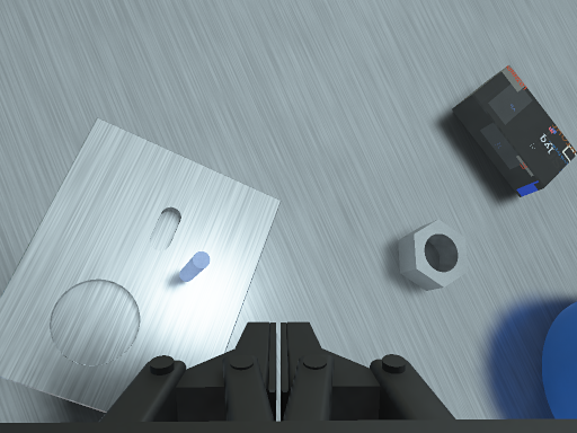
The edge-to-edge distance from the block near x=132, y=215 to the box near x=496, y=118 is 14.2 centimeters.
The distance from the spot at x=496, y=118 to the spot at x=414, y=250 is 10.0 centimeters.
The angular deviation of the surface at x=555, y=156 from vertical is 90 degrees.
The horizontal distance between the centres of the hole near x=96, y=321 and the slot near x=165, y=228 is 4.7 centimeters.
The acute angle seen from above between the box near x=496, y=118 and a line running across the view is 50 degrees.
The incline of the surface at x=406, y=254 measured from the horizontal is 90 degrees.
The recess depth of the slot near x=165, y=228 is 0.7 centimeters.
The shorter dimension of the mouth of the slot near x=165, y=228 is 0.9 centimeters.
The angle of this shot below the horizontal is 67 degrees.
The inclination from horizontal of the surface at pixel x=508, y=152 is 89 degrees.
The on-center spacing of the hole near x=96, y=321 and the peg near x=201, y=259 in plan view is 4.1 centimeters.
